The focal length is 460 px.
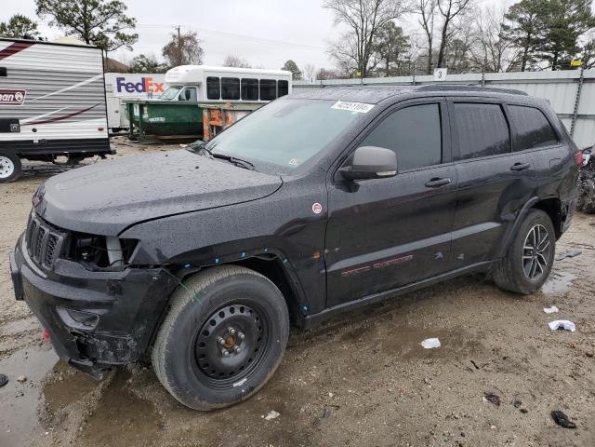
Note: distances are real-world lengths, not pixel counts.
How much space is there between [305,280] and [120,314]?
1.09 metres

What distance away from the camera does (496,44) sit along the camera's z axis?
1494 inches

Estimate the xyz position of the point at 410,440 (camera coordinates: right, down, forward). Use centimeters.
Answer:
(63, 120, 256)

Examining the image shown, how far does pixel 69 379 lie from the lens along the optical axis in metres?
3.02

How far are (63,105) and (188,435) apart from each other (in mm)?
9668

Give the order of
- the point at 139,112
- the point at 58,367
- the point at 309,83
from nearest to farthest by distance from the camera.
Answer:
the point at 58,367, the point at 139,112, the point at 309,83

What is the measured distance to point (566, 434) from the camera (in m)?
2.65

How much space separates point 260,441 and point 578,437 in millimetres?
1807

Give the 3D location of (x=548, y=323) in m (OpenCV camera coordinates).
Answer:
(2.15, 0.86, 3.95)

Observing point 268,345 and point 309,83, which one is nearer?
point 268,345

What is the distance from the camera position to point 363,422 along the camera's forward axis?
270 cm

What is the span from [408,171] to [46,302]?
2387 mm

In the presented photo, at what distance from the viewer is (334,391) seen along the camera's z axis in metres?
2.96

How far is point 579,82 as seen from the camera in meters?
11.4

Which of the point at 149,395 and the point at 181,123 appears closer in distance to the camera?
the point at 149,395

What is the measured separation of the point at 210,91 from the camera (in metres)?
17.7

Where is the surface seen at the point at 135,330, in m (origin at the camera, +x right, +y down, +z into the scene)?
(-0.84, 0.55, 2.38)

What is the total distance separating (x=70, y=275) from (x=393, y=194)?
2.02 m

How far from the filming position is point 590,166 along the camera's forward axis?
24.8 feet

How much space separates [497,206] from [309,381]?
7.02ft

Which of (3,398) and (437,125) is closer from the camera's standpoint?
(3,398)

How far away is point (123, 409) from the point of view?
8.99 feet

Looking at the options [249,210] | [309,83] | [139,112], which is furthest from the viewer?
[309,83]
